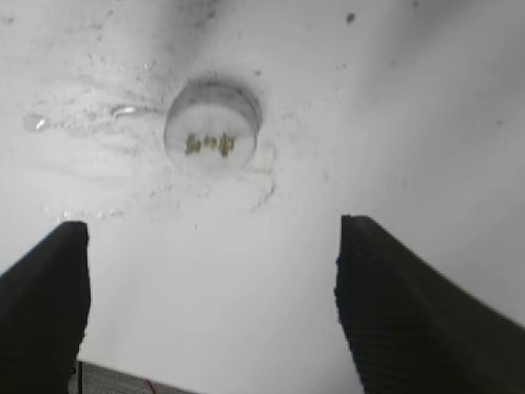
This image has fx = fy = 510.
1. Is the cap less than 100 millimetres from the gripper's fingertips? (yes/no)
yes
